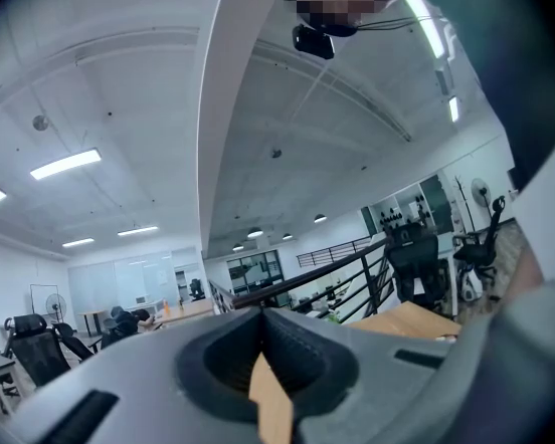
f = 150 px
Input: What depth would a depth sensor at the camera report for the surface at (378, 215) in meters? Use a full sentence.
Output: In this image, the depth of the surface at (378, 215) is roughly 5.92 m.
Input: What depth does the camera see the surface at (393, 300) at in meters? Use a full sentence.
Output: From the lens, the surface at (393, 300) is about 1.65 m away.
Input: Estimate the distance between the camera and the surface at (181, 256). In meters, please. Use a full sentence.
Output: The range from the camera to the surface at (181, 256) is 4.70 m.
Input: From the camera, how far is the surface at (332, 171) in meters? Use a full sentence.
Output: The camera sees the surface at (332, 171) at a depth of 4.99 m.
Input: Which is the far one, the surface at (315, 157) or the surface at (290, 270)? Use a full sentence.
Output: Of the surface at (315, 157) and the surface at (290, 270), the one sitting further away is the surface at (290, 270).
